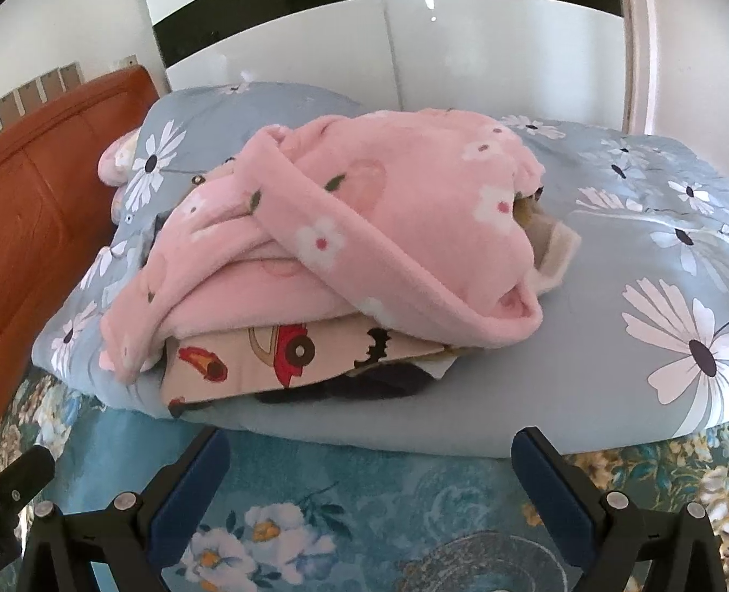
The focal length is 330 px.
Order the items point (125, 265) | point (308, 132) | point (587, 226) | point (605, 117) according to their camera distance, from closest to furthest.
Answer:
point (308, 132) < point (587, 226) < point (125, 265) < point (605, 117)

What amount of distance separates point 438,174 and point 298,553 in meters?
0.353

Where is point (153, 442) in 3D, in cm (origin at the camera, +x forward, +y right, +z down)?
(35.2, -28.8, 19.0)

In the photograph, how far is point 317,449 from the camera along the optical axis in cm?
32.7

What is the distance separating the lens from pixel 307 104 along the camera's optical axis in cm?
95.0

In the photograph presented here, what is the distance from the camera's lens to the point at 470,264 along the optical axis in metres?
0.209

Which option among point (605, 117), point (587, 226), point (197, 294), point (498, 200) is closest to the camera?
point (498, 200)

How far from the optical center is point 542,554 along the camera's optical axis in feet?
0.650

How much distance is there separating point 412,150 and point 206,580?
1.494ft

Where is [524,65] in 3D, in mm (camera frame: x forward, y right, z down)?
(1142, 726, -1095)

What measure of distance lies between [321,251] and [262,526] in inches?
10.90

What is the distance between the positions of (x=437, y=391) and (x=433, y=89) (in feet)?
4.949

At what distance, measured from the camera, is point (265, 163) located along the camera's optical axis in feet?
0.854

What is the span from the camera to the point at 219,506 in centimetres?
28.8

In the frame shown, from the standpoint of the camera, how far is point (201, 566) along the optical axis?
23.0 cm

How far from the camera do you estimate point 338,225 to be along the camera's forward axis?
0.742ft

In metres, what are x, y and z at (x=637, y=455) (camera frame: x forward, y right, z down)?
(0.232, 0.291, 0.161)

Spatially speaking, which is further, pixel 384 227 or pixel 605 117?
pixel 605 117

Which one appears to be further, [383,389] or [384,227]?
[383,389]

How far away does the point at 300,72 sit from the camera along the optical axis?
135.3 centimetres

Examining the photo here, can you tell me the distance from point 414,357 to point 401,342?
0.055 feet

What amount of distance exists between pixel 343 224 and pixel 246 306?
0.340 feet

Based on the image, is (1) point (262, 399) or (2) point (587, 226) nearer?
(1) point (262, 399)
